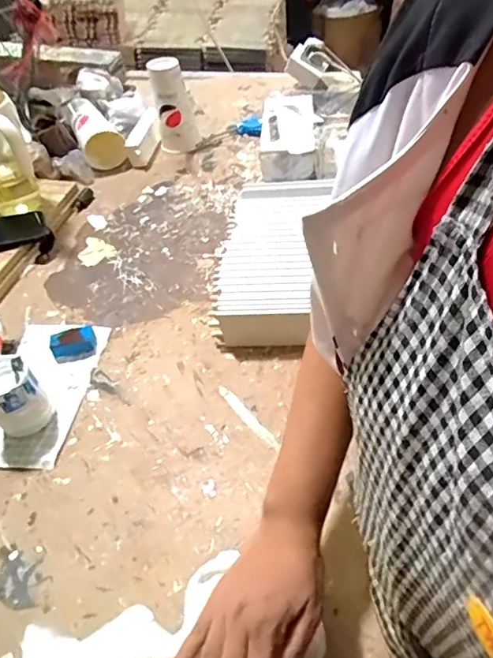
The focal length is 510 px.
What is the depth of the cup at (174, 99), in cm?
105.5
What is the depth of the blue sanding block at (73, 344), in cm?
71.1
